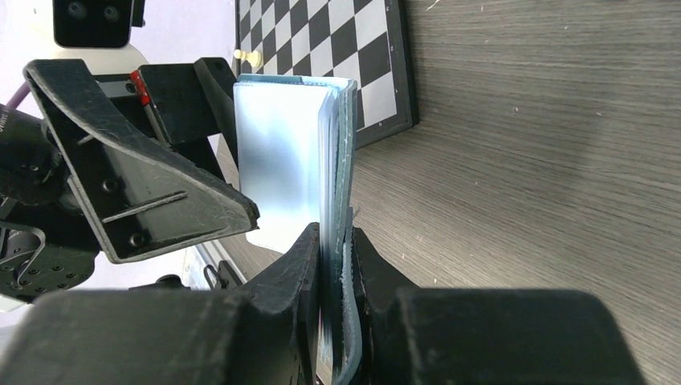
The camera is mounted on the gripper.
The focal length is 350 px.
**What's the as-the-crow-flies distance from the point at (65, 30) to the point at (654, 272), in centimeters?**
32.1 cm

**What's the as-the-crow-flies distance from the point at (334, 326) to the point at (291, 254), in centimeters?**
2.9 cm

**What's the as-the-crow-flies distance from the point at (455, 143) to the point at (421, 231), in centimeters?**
7.1 cm

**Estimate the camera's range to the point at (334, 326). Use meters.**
0.113 m

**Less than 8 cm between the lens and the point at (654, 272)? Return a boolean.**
false

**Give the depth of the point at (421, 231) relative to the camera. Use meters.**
0.270 m

